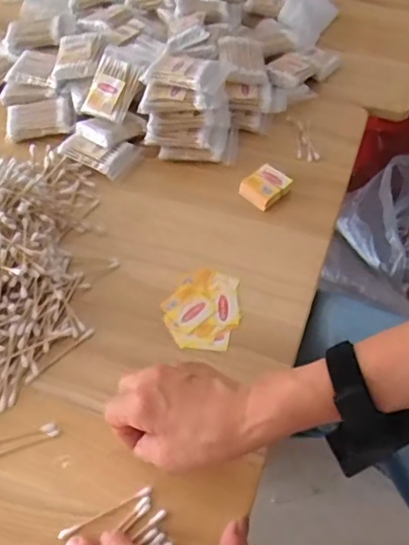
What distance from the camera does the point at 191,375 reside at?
41.6 cm

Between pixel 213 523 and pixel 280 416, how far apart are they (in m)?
0.121

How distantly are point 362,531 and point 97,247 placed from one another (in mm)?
624

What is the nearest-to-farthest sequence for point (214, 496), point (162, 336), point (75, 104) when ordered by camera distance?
point (214, 496) → point (162, 336) → point (75, 104)

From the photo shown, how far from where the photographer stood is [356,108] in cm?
69.9

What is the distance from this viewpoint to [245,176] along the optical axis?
2.102 ft

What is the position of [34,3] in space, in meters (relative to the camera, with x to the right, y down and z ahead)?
(-0.258, -0.412, 0.852)

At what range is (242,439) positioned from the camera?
372 mm

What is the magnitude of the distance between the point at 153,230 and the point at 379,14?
1.821ft

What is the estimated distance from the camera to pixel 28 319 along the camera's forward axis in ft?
1.695

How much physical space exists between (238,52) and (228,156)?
0.152 meters

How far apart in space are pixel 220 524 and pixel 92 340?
0.197 meters

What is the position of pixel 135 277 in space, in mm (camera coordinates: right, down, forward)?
(-69, 4, 574)

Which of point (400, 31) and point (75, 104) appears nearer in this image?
point (75, 104)

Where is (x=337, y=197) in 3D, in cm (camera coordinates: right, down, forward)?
(15.2, -8.6, 62.2)

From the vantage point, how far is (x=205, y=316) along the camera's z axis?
0.531 meters

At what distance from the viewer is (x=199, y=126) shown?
2.073 feet

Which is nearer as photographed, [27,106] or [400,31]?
[27,106]

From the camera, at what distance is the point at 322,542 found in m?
0.869

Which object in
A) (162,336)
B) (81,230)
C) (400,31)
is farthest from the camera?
(400,31)

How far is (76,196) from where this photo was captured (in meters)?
0.615

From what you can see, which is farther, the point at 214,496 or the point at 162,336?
the point at 162,336

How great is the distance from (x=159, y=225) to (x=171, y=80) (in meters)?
0.164
